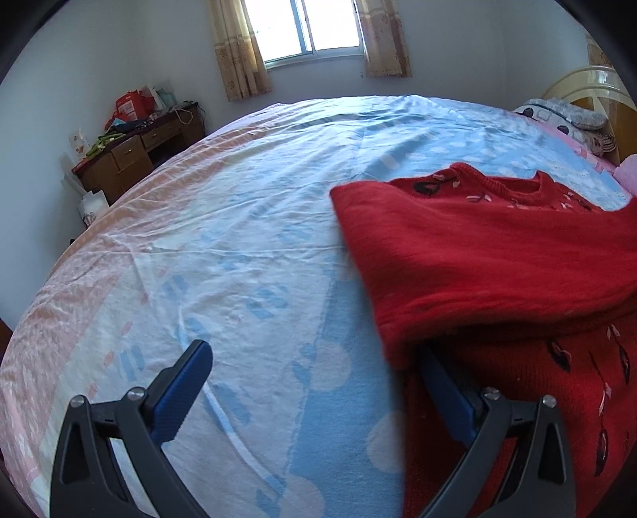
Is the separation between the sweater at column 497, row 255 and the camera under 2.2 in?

Nope.

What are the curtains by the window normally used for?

They are normally used to block light and give privacy.

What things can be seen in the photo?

Bed, red sweater, wooden desk, window, curtains, gripper fingers

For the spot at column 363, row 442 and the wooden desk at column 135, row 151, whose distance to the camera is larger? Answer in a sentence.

The wooden desk at column 135, row 151 is farther.

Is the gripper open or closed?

The gripper is open, with its two fingers spread apart.

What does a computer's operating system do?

It manages the computer's hardware and lets other programs run.

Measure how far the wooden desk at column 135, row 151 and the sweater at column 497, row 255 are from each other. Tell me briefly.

roughly 74.1 in

